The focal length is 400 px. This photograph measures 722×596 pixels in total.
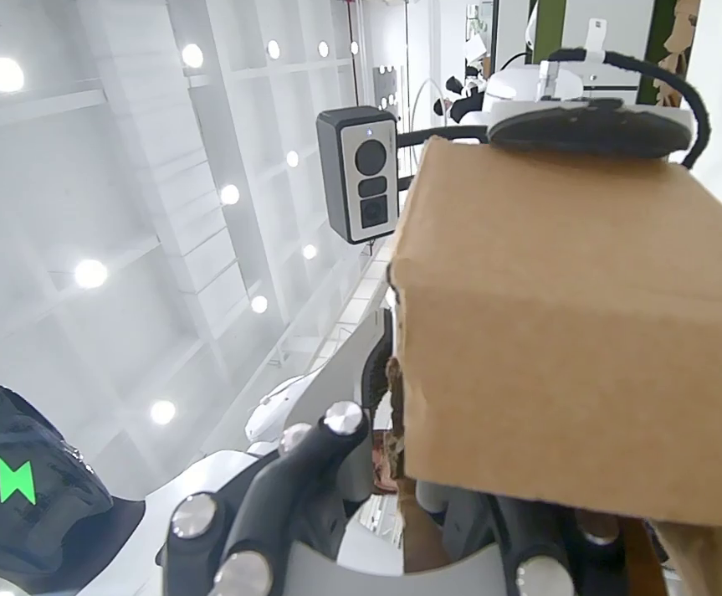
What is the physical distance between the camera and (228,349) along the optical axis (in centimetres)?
480.6

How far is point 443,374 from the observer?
2.29 inches

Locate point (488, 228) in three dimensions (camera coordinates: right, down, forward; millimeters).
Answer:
(23, -13, 73)

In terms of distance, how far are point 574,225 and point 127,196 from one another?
4.511 meters

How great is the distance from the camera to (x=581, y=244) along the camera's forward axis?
6.9 cm

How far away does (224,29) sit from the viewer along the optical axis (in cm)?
429.3

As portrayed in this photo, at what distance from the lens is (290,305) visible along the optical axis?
5.634m

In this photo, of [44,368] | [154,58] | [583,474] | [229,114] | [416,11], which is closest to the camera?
[583,474]

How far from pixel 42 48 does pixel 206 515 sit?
441.9 cm

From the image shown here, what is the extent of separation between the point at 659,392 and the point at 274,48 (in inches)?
230.55

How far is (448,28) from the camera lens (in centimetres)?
533.6

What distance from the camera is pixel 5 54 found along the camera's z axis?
9.804ft

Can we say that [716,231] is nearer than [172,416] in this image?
Yes

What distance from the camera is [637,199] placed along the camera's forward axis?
8.4 centimetres

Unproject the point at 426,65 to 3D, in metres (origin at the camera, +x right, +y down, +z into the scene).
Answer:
(0.926, -3.431, 5.769)

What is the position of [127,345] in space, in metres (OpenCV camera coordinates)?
(-2.183, 0.439, 3.930)

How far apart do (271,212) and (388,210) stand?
5.122 m

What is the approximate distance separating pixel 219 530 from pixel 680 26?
1.029 meters

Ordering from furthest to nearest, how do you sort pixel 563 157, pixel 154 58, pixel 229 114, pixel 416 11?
1. pixel 416 11
2. pixel 229 114
3. pixel 154 58
4. pixel 563 157

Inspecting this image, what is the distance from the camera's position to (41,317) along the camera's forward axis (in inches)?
129.37

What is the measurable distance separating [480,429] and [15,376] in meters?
4.087

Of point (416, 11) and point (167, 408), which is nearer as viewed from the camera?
point (167, 408)

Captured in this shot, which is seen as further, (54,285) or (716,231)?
(54,285)
